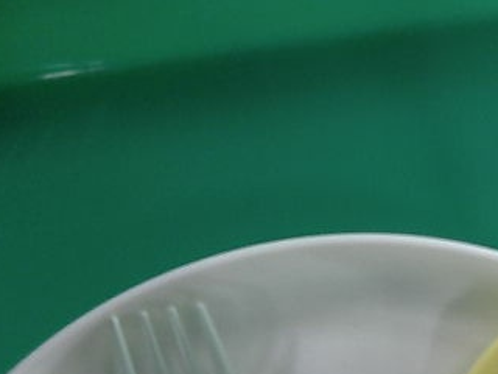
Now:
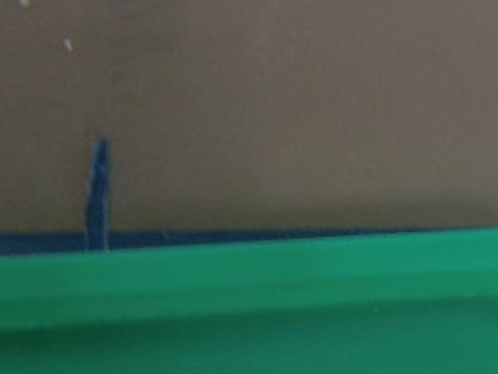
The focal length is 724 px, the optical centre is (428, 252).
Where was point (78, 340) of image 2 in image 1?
[214, 90]
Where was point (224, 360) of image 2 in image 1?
[482, 111]
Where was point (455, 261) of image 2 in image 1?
out of view
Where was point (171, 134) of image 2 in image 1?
out of view
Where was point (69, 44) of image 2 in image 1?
out of view
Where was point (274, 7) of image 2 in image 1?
out of view
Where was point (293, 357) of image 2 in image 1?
out of view
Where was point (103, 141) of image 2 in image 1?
out of view
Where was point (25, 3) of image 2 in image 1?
out of view
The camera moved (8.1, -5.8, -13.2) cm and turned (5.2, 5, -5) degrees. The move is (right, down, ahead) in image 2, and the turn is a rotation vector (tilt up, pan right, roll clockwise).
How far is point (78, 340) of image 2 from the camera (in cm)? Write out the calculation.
Match in image 1: (214, 90)
Lens distortion: small
Corrected for the turn = (214, 90) rotated by (-5.2, -5, 5) degrees = (160, 133)
Parallax in y = 133 - 340 = -207 px
Pixels from centre = 133 - 252 = -119 px
Depth = (focal length × move down - pixels from centre × move ahead) / parallax = (724 × (-5.8) - (-119) × (-13.2)) / (-207) = (-4199.2 - 1570.8) / (-207) = -5770 / (-207) = 27.9 cm
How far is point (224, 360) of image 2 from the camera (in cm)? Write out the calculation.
Match in image 1: (482, 111)
Lens distortion: small
Corrected for the turn = (482, 111) rotated by (-5.2, -5, 5) degrees = (428, 181)
Parallax in x = 428 - 224 = 204 px
Pixels from centre = 428 - 428 = 0 px
Depth = (focal length × move right - pixels from centre × move ahead) / parallax = (724 × 8.1 - 0 × (-13.2)) / 204 = (5864.4 - 0) / 204 = 5864.4 / 204 = 28.7 cm
